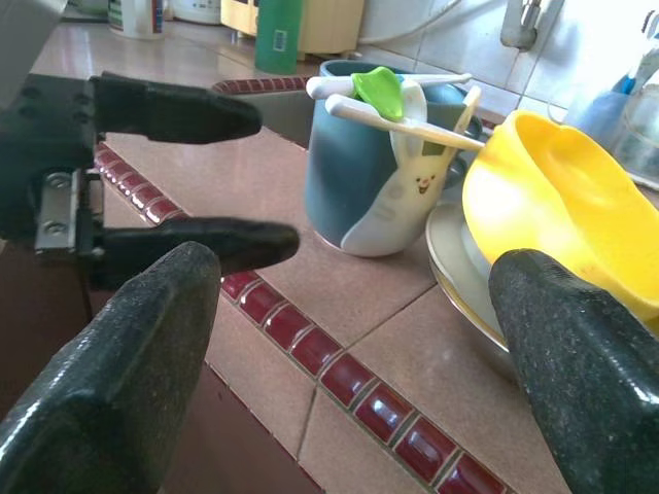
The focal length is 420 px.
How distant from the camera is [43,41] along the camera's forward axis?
0.395ft

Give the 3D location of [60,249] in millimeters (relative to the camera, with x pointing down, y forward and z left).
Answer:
(2, 119, 78)

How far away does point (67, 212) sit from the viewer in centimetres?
12.7

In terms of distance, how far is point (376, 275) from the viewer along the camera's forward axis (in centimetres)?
23.0

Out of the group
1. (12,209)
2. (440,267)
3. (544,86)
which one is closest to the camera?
(12,209)

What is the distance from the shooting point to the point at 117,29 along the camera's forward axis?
2.000ft

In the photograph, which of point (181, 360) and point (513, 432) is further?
point (513, 432)

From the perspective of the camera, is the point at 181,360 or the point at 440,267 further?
the point at 440,267

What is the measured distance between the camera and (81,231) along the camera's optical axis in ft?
0.42

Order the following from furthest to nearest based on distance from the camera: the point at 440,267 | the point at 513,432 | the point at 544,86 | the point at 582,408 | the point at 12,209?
the point at 544,86, the point at 440,267, the point at 513,432, the point at 12,209, the point at 582,408

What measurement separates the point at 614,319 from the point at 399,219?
16.0 centimetres

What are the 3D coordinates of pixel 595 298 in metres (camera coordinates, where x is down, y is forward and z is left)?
(0.009, 0.069, -0.044)

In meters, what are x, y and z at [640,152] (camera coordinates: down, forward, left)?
(-0.095, 0.437, -0.330)

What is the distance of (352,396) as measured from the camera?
166 mm

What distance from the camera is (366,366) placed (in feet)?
0.58

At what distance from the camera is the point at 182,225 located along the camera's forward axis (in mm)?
136

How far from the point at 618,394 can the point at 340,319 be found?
14.5 centimetres

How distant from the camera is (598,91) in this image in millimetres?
484

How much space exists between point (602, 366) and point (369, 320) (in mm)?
142

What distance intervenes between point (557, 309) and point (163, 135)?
19.2 centimetres

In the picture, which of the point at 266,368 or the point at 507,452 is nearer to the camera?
the point at 507,452

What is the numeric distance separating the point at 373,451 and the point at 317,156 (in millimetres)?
139

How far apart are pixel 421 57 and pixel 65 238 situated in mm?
679
